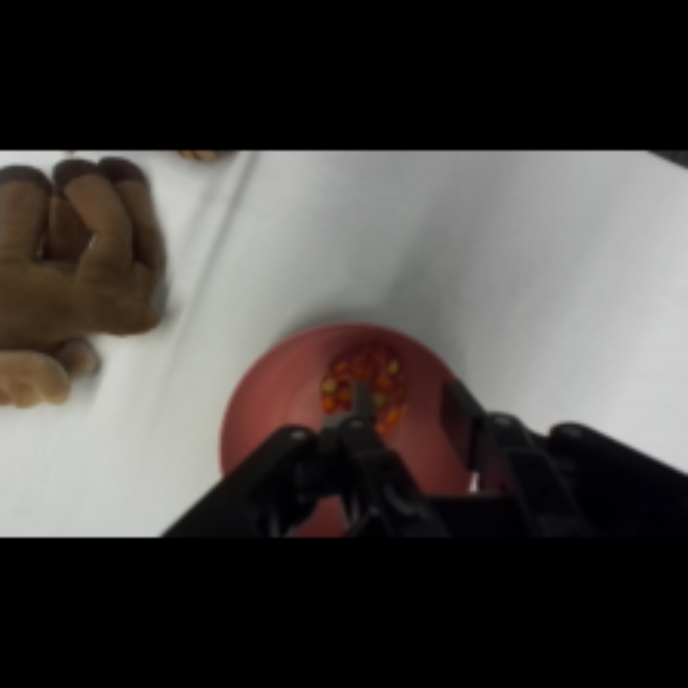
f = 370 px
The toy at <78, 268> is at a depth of 9.4 in.
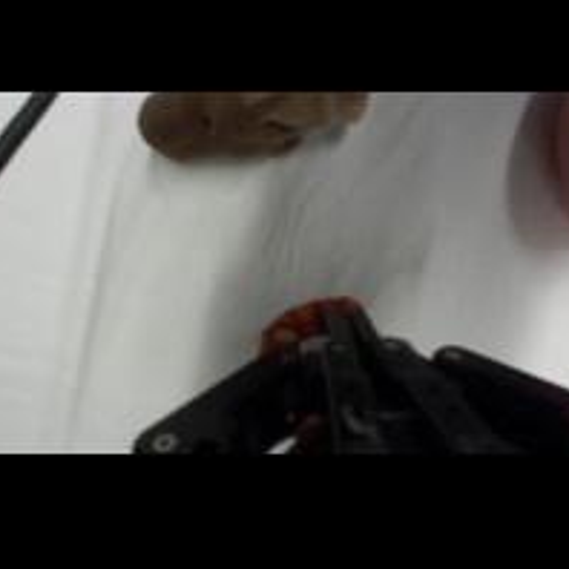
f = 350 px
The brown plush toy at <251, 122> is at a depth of 6.6 in.
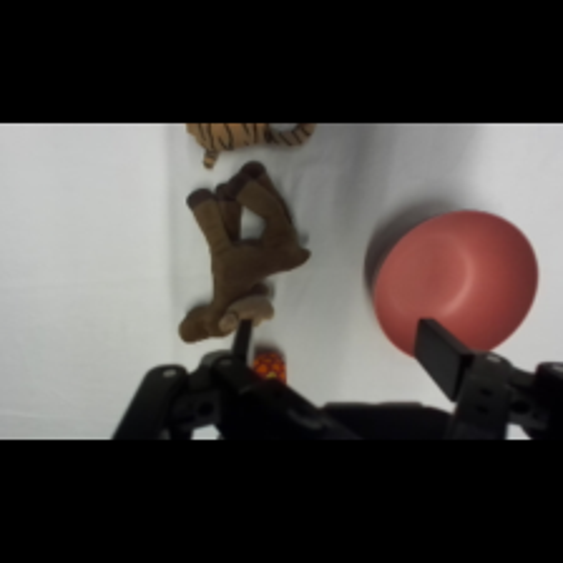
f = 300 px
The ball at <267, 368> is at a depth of 16.0 in.
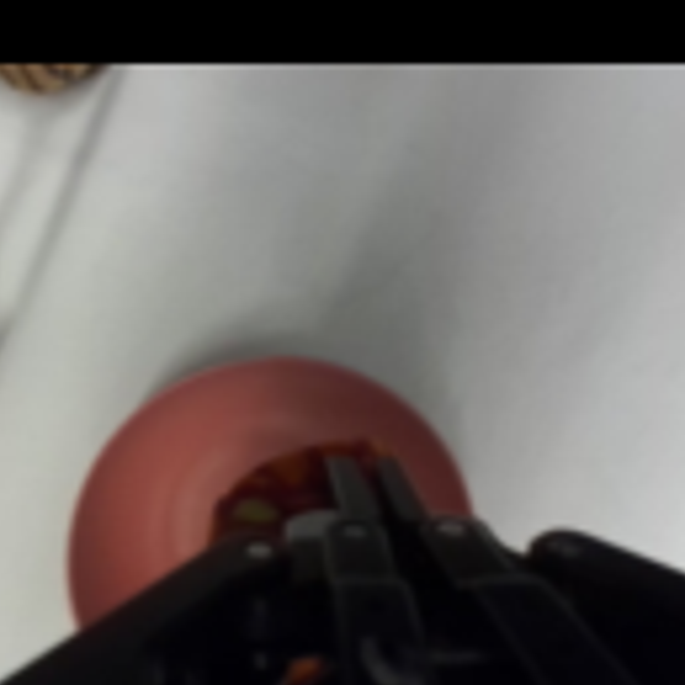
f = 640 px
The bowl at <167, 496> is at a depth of 11.8 in.
